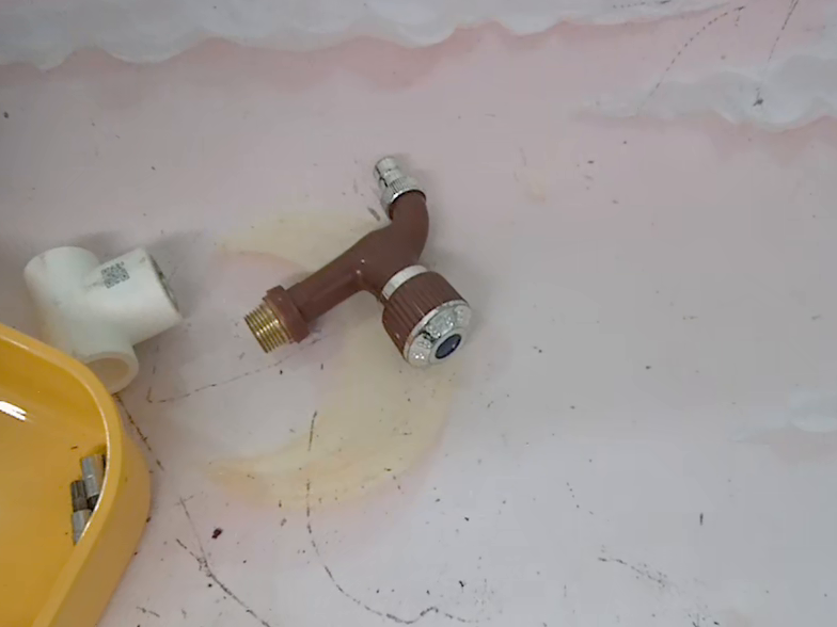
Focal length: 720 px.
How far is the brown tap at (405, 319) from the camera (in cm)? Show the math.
True size ≈ 7.1 cm
Endpoints: (335, 259), (448, 355)
Size in the image = √((448 - 335)² + (355 - 259)²) = 148 px
Distance = focal length · true size / size in the image = 720 · 7.1 / 148 = 34.5 cm
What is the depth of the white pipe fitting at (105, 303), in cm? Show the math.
True size ≈ 6.0 cm
Endpoints: (41, 253), (149, 338)
Size in the image = √((149 - 41)² + (338 - 253)²) = 137 px
Distance = focal length · true size / size in the image = 720 · 6.0 / 137 = 31.5 cm
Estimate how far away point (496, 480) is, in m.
0.339
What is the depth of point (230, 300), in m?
0.364
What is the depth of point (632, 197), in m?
0.394
